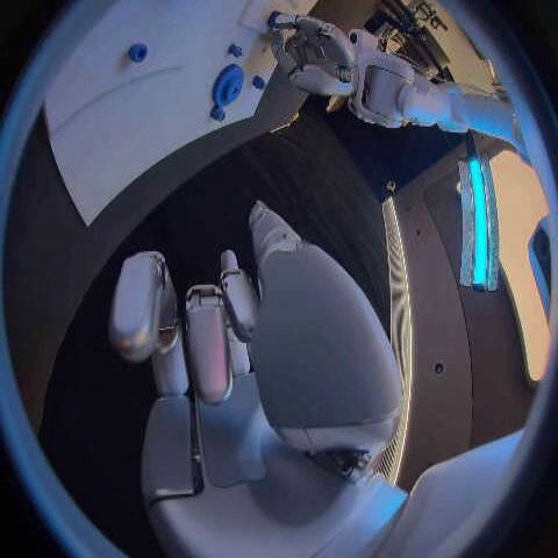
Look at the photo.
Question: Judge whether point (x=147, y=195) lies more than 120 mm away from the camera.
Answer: yes

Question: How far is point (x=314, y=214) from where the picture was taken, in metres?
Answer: around 1.084 m

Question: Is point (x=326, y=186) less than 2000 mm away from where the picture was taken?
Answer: yes

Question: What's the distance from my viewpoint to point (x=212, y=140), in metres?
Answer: around 0.267 m

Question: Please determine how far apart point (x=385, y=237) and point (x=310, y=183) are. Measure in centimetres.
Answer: around 158.8 cm

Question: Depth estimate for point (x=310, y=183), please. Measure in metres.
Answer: around 1.151 m

